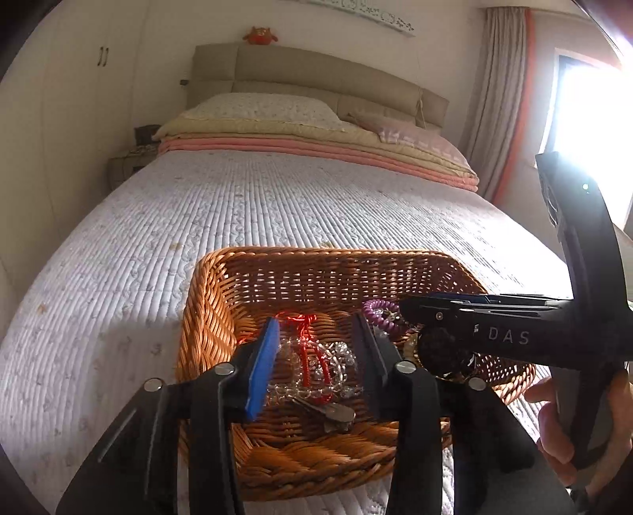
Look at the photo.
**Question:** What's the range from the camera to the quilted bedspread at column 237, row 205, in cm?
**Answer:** approx. 42.9cm

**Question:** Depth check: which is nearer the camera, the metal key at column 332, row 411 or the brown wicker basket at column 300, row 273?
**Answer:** the metal key

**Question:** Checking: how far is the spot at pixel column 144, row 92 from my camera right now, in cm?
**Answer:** approx. 105.2cm

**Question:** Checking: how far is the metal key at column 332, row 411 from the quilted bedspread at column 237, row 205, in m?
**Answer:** approx. 0.387m

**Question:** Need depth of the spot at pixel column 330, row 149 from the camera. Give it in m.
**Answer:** approx. 0.960m

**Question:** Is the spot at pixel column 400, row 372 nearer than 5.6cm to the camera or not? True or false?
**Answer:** false

